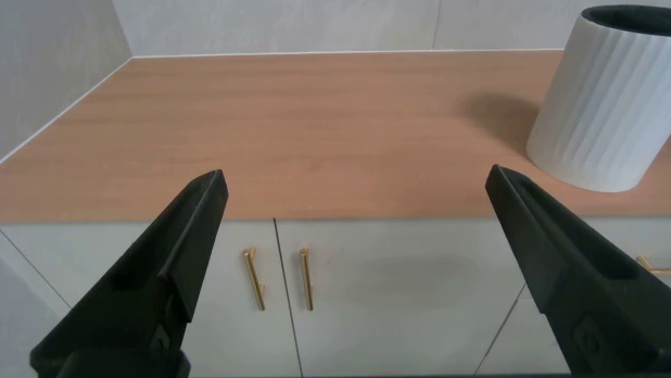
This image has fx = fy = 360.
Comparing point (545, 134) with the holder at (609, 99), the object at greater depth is point (545, 134).
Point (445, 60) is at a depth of 90.2 centimetres.
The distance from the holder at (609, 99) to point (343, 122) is 37.9 centimetres.
